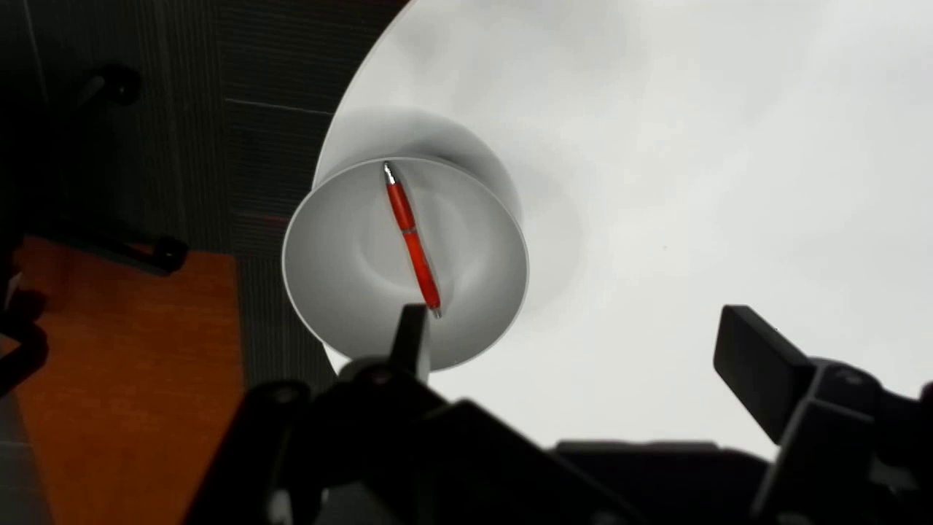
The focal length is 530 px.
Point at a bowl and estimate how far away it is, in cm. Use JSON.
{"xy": [328, 270], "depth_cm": 41.5}
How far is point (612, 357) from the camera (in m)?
0.48
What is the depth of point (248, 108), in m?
1.06
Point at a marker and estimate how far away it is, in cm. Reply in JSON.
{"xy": [413, 240], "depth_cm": 41.0}
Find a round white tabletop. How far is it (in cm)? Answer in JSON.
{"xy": [641, 240], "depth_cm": 43.3}
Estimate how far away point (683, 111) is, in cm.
38.7
